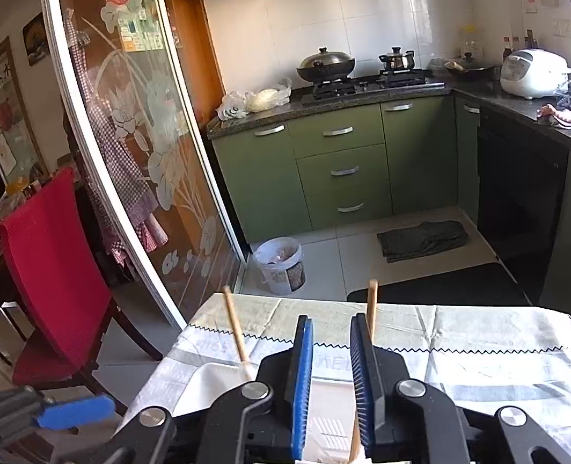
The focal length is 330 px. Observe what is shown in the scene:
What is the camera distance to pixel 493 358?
1.054 ft

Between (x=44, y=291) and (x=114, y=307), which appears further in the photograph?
(x=114, y=307)

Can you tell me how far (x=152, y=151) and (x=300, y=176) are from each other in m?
0.821

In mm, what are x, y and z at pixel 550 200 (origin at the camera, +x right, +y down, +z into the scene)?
(838, -116, 805)

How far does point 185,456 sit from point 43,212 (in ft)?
3.494

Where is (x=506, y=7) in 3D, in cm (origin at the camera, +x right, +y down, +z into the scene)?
(117.6, -129.8, 121.9)

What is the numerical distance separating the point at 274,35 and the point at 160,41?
0.833 meters

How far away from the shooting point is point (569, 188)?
2.264 ft

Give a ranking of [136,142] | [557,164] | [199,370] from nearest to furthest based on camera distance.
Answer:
[199,370], [557,164], [136,142]

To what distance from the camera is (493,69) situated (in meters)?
1.368

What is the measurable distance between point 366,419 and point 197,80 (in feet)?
6.088

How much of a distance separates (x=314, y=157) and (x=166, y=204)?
32.09 inches

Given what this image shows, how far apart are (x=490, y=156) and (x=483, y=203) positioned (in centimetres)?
27.2

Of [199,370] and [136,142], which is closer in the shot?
[199,370]

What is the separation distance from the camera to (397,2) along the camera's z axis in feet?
5.311

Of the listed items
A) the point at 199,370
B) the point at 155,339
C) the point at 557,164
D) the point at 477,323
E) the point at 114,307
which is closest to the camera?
the point at 199,370

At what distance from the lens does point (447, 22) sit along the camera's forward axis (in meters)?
1.633

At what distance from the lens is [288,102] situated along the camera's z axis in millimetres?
1744

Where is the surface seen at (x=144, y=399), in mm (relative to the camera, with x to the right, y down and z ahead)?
(-216, 241, 413)

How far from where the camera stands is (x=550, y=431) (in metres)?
0.213

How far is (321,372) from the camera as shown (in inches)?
15.40

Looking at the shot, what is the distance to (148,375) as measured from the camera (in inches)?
54.32

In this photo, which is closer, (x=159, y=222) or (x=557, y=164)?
(x=557, y=164)
